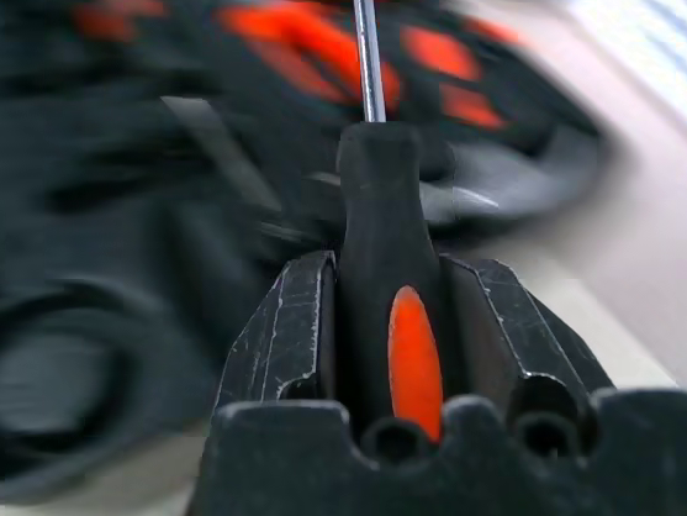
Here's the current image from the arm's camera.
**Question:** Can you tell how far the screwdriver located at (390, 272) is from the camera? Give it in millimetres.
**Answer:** Looks like 93 millimetres.

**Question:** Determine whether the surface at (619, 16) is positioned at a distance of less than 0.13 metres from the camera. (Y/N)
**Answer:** N.

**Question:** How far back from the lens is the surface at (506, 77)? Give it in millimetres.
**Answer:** 252 millimetres or so.

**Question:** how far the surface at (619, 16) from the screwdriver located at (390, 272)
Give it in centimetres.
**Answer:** Straight line: 32.1 centimetres.

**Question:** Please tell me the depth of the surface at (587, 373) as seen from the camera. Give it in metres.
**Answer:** The camera is 0.063 metres from the surface at (587, 373).

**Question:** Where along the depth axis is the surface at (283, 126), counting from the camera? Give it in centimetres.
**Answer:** Approximately 20.5 centimetres.

